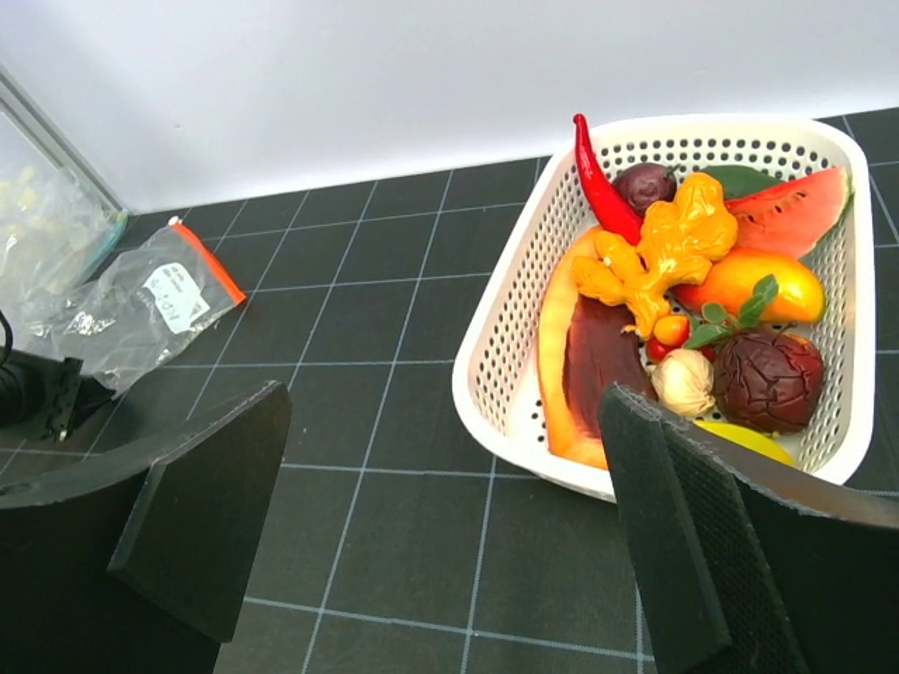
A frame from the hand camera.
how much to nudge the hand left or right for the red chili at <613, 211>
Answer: 5.5 in right
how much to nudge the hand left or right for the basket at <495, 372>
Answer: 1.4 in right
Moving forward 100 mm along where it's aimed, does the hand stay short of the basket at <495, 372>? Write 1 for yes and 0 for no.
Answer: 1
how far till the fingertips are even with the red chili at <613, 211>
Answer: 11.8 in
